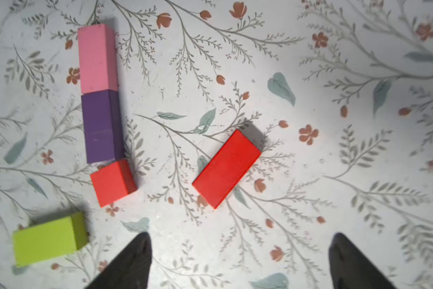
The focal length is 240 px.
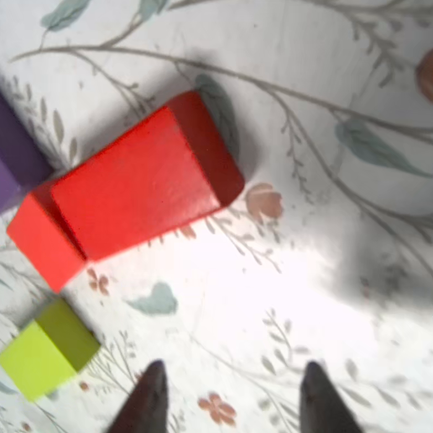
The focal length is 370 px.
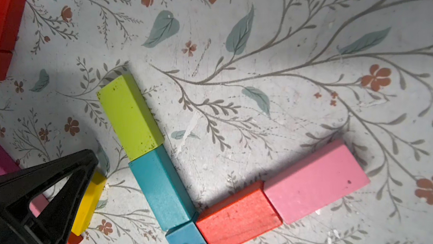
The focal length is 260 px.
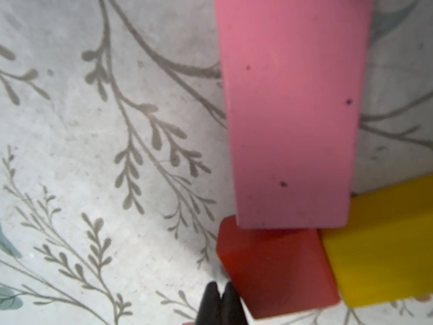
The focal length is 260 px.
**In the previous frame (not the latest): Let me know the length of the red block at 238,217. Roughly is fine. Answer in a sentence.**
The maximum extent of the red block at 238,217 is roughly 6 cm.

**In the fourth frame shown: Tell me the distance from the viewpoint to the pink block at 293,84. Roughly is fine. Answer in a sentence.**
The camera is separated from the pink block at 293,84 by 5 cm.

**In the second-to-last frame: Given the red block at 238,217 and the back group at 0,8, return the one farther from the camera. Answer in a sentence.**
Of the red block at 238,217 and the back group at 0,8, the more distant from the viewpoint is the back group.

